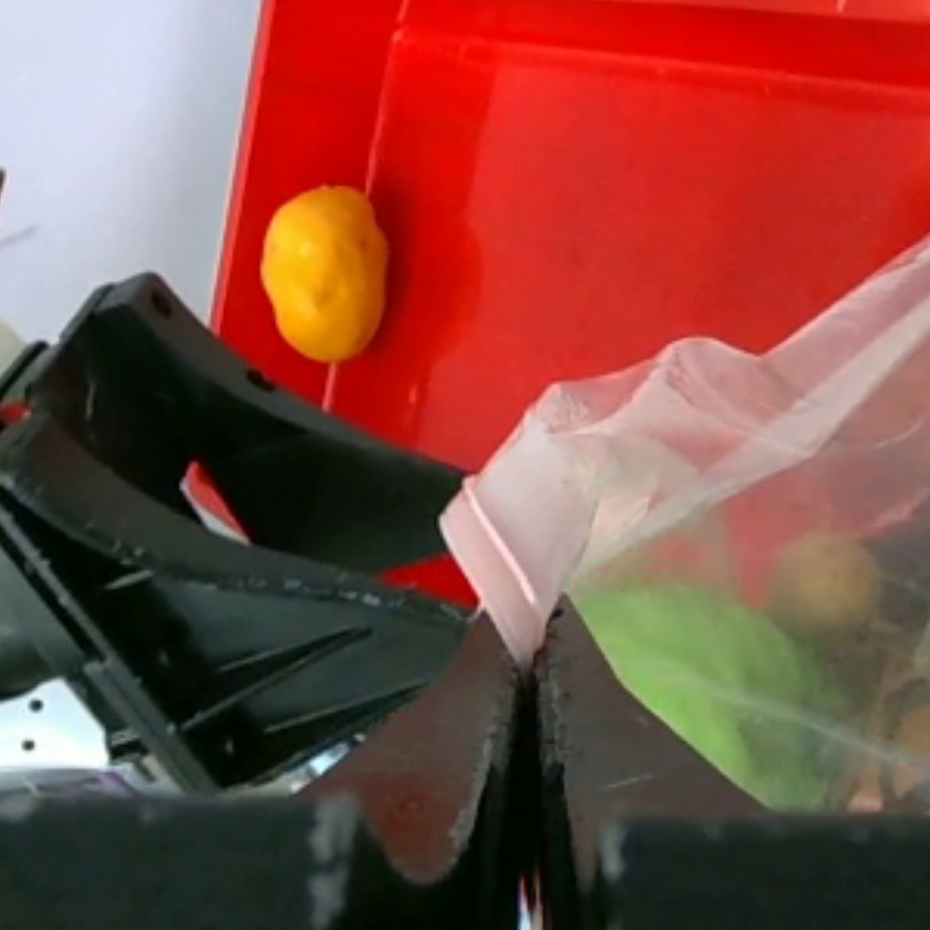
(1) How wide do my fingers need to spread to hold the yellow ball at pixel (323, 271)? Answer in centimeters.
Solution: 6.2
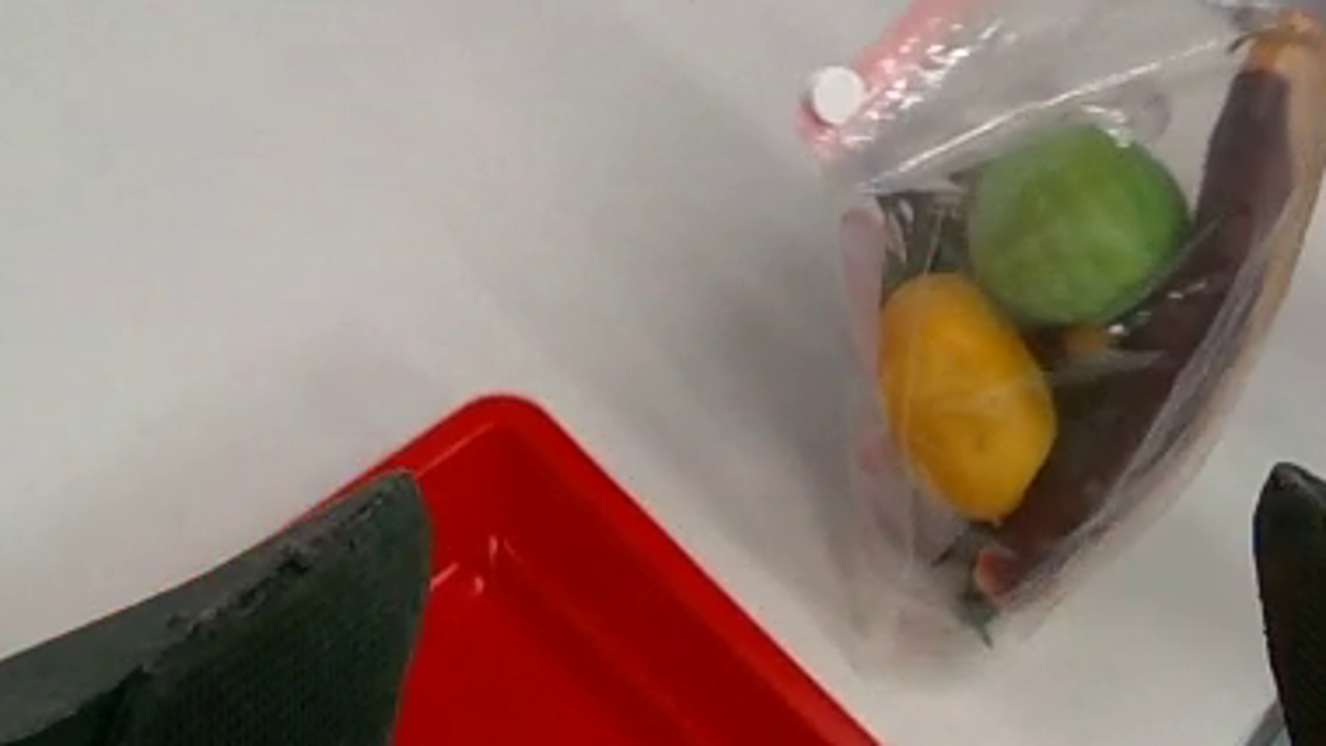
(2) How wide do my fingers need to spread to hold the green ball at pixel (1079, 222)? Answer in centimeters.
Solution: 7.2
